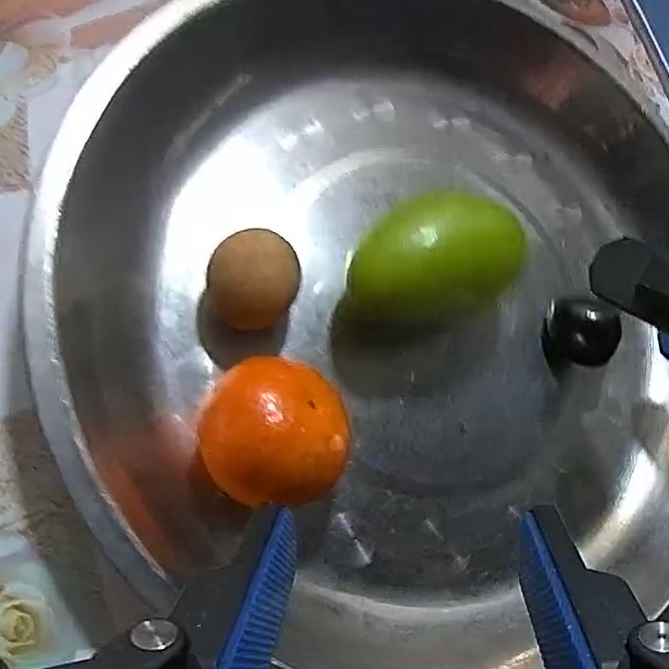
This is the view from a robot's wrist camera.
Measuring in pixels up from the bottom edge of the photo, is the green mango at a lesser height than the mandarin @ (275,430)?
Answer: no
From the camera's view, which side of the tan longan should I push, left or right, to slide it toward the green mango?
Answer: left
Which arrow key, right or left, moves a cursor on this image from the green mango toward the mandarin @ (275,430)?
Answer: left
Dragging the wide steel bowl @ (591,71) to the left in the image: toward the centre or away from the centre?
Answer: toward the centre
